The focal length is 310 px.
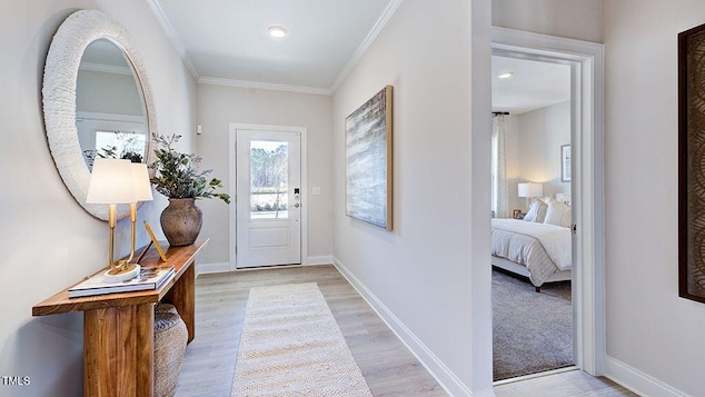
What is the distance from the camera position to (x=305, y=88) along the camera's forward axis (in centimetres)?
453

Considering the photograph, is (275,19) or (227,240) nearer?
(275,19)

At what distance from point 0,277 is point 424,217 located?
1.94 meters

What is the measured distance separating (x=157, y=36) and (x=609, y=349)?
157 inches

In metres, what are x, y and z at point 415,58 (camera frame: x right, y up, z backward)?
(0.44, 0.97, -2.16)

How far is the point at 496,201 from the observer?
624 cm

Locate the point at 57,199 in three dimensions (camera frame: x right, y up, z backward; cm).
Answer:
(-125, 0, -132)

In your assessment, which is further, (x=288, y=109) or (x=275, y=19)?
(x=288, y=109)

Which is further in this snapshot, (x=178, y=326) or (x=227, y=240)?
(x=227, y=240)

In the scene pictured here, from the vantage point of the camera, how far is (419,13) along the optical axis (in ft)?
6.88

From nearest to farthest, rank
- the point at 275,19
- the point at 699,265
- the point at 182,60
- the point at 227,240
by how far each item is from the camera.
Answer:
the point at 699,265, the point at 275,19, the point at 182,60, the point at 227,240

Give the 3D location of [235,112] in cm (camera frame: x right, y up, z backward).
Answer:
(-162, 118, -431)

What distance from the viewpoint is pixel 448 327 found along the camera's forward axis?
5.86 feet

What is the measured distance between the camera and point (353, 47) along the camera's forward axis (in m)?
3.23

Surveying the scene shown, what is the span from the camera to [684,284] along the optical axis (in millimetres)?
1518

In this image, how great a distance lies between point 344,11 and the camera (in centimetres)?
258

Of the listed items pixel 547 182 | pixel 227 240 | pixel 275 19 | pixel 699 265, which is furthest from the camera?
pixel 547 182

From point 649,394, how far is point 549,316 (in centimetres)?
114

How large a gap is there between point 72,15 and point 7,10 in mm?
363

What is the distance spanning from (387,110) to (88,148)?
6.29 ft

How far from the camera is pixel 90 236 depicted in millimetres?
1573

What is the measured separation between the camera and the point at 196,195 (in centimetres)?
216

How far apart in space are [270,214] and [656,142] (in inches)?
158
